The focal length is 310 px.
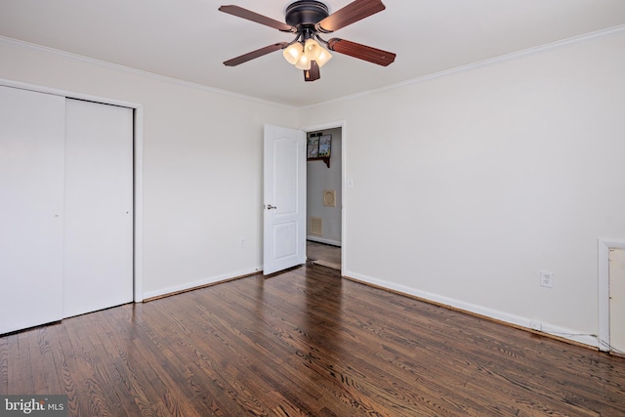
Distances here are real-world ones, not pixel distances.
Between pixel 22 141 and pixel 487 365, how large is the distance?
13.1 feet

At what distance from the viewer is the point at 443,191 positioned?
10.6 ft

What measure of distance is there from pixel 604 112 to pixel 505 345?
75.5 inches

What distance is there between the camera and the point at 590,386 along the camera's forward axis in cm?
195

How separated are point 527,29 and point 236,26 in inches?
83.5

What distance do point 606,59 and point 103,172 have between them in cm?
437

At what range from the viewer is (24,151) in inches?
103

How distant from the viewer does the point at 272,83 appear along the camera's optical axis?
3557mm

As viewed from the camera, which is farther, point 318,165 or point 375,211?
point 318,165

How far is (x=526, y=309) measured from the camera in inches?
108

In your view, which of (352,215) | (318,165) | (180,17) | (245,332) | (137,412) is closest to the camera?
(137,412)

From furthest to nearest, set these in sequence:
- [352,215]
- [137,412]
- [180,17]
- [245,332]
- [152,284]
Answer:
[352,215] → [152,284] → [245,332] → [180,17] → [137,412]

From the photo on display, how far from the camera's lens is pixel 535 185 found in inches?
105

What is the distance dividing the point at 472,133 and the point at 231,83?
261 centimetres

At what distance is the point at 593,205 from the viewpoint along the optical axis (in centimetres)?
243

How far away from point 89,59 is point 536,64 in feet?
12.8

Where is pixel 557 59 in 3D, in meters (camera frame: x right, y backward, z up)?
(1.98, -2.54, 1.21)

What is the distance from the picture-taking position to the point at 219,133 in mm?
3887

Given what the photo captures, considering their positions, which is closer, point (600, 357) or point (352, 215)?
point (600, 357)

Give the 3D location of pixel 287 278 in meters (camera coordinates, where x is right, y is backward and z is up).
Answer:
(-0.32, -4.10, -0.92)

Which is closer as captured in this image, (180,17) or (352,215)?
(180,17)

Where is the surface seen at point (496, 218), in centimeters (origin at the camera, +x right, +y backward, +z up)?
(169, -289, -9)

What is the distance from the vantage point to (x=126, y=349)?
2.36 metres
